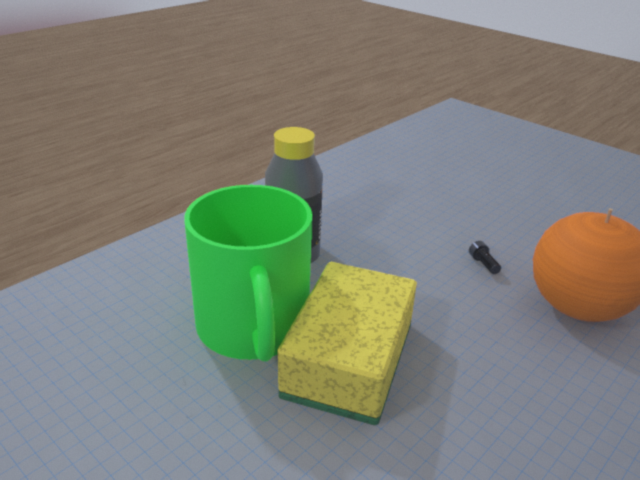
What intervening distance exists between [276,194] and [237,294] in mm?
82

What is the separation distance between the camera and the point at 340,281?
410 mm

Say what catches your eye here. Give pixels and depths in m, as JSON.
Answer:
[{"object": "bolt", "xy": [484, 257], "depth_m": 0.493}, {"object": "sponge", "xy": [347, 342], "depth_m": 0.360}]

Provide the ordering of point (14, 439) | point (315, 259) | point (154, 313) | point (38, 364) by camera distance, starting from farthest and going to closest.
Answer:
1. point (315, 259)
2. point (154, 313)
3. point (38, 364)
4. point (14, 439)

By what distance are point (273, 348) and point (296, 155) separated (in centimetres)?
15.6

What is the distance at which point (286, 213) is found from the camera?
1.387 feet

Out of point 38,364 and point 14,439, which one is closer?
point 14,439

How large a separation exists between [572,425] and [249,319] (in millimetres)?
206

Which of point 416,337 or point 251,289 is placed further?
point 416,337

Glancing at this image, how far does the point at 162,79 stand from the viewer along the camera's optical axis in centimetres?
367.1

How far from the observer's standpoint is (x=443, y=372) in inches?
15.69

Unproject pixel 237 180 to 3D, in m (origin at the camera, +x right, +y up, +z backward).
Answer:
(-0.353, 0.255, -2.608)

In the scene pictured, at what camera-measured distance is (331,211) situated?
569 millimetres

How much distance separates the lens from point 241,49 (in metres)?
4.25

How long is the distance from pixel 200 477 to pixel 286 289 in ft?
0.39

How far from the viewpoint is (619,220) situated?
42.6cm

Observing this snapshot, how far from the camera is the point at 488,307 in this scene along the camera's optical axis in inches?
17.97

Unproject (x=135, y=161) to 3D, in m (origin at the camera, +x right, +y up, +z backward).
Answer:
(-0.826, 0.352, -2.731)
